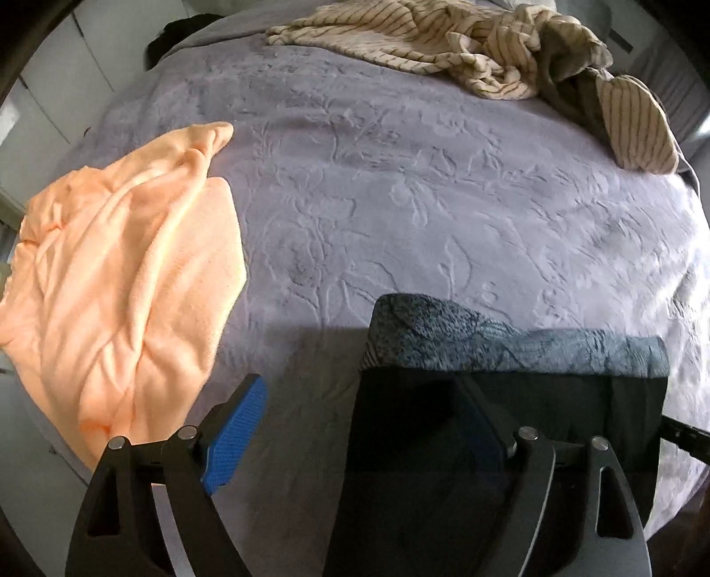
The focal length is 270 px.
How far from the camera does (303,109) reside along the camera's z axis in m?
0.221

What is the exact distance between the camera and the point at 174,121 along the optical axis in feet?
0.774

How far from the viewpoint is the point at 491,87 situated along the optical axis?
0.242 metres

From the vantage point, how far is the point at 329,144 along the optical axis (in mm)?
208

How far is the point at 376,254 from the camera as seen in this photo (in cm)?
17.6

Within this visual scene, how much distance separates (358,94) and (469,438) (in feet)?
1.020

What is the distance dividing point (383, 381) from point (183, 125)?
359 mm

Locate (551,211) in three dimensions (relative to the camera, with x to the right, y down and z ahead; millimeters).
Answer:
(179, -84, 195)

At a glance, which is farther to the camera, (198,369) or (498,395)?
(198,369)

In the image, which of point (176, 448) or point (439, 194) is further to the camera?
point (439, 194)

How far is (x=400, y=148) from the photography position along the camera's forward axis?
0.672ft

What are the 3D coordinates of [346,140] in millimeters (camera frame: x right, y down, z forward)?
(-10, -141, 208)

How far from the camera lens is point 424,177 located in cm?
19.8

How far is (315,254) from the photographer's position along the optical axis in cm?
17.6

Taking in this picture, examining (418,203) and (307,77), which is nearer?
(418,203)

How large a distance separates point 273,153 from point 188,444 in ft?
0.750

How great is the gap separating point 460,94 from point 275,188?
25.6cm

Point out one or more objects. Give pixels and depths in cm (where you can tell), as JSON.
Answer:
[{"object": "striped beige blanket", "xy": [479, 49]}, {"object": "orange towel", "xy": [120, 275]}, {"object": "grey bedspread", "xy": [422, 200], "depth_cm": 19.2}, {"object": "folded pants", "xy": [510, 400], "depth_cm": 10.3}]
